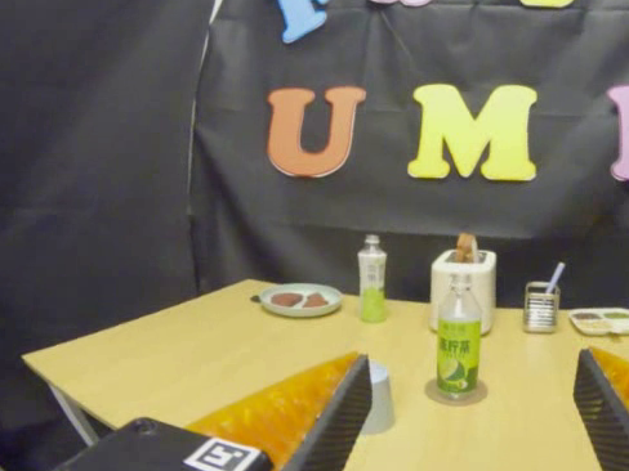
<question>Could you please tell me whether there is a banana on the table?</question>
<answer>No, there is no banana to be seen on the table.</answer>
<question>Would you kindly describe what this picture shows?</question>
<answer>A gripper with open jaws faces a light wooden table set with bottles, a white toaster, a plate of food and a few other items, in front of a black backdrop decorated with colourful letters.</answer>
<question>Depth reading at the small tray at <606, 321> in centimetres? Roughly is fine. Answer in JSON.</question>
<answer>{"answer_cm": 73}</answer>
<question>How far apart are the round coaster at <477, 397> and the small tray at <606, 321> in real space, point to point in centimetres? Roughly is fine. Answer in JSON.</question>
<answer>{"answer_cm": 43}</answer>
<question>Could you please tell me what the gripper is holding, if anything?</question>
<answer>The gripper does not appear to be holding anything.</answer>
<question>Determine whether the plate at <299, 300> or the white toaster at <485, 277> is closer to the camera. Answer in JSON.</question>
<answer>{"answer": "white toaster"}</answer>
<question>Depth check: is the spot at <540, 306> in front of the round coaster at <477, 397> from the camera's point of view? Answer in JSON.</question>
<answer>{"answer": false}</answer>
